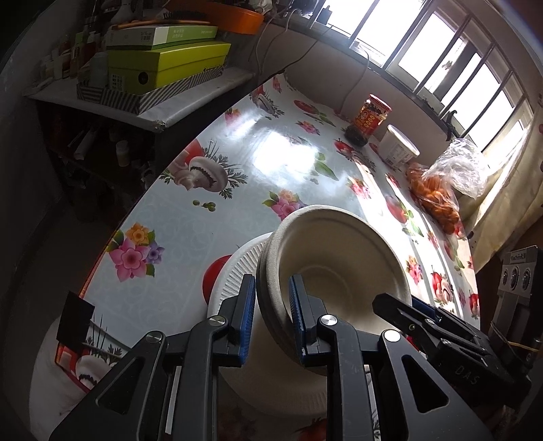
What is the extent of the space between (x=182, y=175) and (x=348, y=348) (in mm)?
230

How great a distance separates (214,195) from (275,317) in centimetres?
16.6

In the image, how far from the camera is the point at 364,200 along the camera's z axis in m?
0.34

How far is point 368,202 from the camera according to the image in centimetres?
33.9

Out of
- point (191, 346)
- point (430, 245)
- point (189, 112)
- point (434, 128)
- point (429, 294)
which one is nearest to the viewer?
point (191, 346)

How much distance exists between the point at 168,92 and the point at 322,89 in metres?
0.49

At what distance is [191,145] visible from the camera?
23.7 cm

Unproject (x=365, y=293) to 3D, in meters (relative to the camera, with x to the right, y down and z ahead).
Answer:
(0.089, 0.062, 0.172)

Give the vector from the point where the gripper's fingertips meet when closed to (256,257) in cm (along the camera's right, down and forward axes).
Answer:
(-1.1, -1.0, 4.0)

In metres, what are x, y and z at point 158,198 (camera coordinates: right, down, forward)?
(-0.116, -0.030, 0.195)

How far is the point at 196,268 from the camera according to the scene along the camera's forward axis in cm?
17.8

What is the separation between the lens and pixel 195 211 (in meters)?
0.21

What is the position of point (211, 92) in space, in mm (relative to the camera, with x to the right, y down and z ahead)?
(-130, -302, 383)

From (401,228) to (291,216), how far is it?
1.014 feet

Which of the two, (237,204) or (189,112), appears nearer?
(237,204)

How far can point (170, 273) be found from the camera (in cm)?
16.6

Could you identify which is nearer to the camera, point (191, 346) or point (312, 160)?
point (191, 346)

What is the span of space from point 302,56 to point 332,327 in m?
0.73

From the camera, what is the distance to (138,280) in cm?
15.1

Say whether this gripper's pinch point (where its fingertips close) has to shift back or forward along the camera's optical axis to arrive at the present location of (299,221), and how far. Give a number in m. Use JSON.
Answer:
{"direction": "forward", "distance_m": 0.024}

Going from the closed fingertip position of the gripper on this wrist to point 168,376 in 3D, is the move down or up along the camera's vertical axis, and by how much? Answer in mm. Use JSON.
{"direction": "down", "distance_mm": 23}

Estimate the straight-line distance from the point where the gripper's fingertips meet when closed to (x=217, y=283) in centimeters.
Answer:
4.5

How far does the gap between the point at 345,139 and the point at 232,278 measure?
45.4cm

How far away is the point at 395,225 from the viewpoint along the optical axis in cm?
33.8

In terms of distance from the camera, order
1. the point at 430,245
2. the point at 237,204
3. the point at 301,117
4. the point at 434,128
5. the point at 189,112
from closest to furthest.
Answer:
1. the point at 237,204
2. the point at 189,112
3. the point at 430,245
4. the point at 301,117
5. the point at 434,128

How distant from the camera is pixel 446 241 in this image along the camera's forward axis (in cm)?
43.0

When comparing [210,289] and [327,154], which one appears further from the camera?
[327,154]
